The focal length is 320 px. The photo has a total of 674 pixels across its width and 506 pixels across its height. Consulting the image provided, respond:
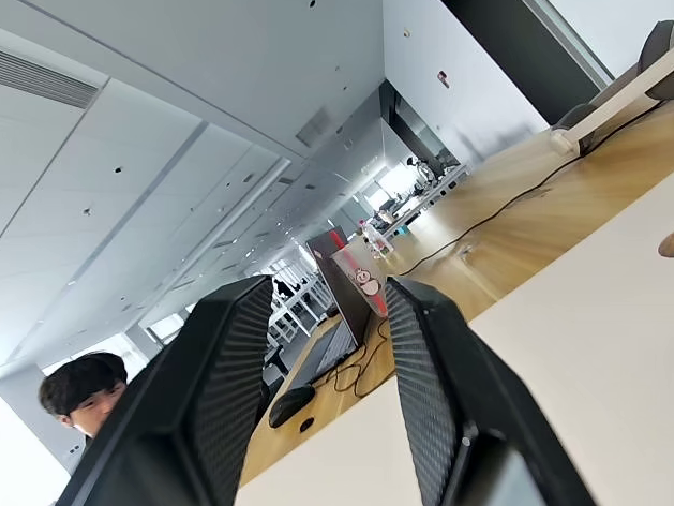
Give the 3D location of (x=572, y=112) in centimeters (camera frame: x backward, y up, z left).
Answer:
(-63.2, 26.8, -44.9)

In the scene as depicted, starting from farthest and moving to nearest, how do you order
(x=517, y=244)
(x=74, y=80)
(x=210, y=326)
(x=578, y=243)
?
(x=74, y=80), (x=517, y=244), (x=578, y=243), (x=210, y=326)

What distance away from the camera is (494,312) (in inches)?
14.65

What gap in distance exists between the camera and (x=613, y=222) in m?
0.346

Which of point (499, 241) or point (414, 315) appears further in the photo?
point (499, 241)

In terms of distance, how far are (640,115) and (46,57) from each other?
7.688ft

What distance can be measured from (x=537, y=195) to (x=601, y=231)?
307mm

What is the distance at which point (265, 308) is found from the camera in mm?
91

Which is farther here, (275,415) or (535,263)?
(275,415)

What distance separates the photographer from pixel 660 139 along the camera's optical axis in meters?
0.435

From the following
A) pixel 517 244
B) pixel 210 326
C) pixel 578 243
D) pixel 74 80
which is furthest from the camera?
pixel 74 80

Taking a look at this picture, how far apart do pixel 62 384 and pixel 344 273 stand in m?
0.908

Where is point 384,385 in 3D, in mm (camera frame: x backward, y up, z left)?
(-425, -177, -63)

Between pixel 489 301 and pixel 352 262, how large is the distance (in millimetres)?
318

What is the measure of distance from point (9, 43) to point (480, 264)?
2.182 m

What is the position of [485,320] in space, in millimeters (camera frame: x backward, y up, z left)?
(-372, -78, -172)

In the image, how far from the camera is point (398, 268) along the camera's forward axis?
1008 mm

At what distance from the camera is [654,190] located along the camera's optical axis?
340mm

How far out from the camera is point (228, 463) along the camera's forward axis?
66mm

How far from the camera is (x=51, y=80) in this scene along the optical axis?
1714 mm

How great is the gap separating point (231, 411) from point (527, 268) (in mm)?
441

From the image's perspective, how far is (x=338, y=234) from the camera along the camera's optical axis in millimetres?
734

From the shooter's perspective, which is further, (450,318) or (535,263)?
(535,263)
